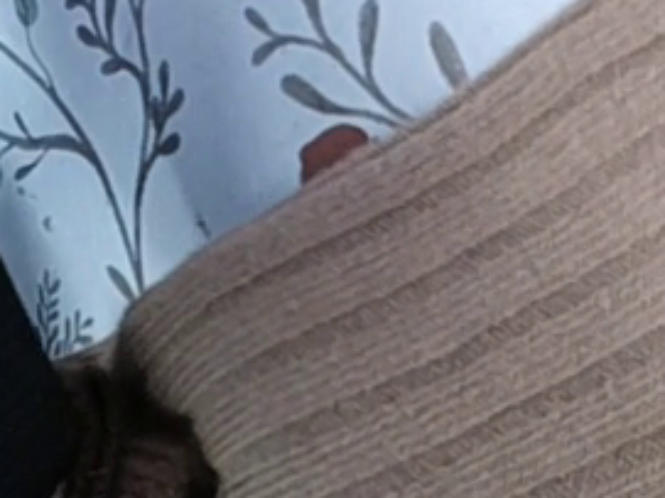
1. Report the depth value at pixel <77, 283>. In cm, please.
The depth of pixel <77, 283> is 13 centimetres.
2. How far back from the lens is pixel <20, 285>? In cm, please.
From the viewpoint of this photo, pixel <20, 285> is 14 centimetres away.
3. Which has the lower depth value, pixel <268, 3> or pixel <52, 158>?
Looking at pixel <268, 3> and pixel <52, 158>, what sits nearer the lens is pixel <268, 3>.
